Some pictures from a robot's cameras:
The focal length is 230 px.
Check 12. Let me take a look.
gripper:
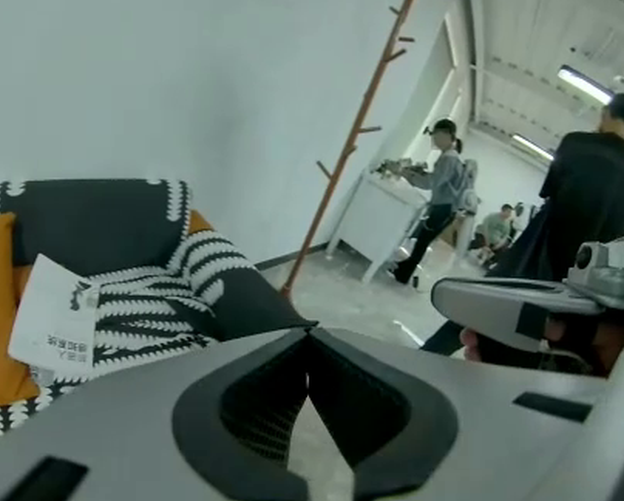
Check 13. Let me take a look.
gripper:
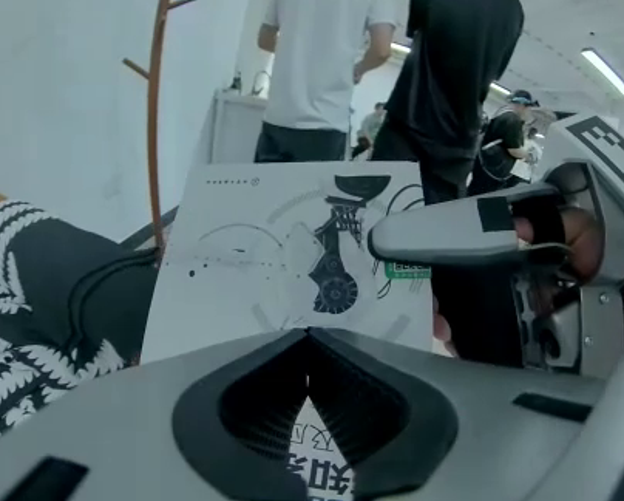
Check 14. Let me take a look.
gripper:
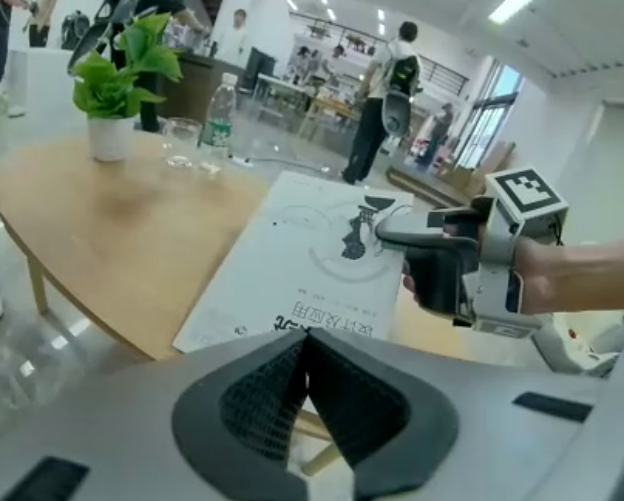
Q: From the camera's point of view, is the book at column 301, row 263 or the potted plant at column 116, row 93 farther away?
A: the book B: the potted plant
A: B: the potted plant
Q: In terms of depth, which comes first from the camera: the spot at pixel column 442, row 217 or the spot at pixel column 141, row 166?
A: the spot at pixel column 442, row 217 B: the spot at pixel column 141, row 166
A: A: the spot at pixel column 442, row 217
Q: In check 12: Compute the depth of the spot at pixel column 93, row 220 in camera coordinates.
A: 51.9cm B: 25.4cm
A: A: 51.9cm
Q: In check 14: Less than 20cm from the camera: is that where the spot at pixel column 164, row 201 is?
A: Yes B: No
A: B: No
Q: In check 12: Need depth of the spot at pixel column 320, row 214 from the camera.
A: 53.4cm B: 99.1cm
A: B: 99.1cm
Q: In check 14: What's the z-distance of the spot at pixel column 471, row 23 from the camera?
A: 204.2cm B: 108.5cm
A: A: 204.2cm
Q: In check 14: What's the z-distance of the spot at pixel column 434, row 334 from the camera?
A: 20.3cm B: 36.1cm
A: B: 36.1cm
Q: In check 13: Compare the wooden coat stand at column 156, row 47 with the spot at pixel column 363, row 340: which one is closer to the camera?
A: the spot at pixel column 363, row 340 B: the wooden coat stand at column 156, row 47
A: A: the spot at pixel column 363, row 340
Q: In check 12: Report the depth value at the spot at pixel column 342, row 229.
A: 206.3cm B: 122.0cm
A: A: 206.3cm
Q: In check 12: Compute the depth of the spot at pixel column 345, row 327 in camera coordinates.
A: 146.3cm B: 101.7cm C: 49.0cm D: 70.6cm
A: A: 146.3cm
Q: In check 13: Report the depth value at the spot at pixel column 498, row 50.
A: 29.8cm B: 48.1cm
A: B: 48.1cm
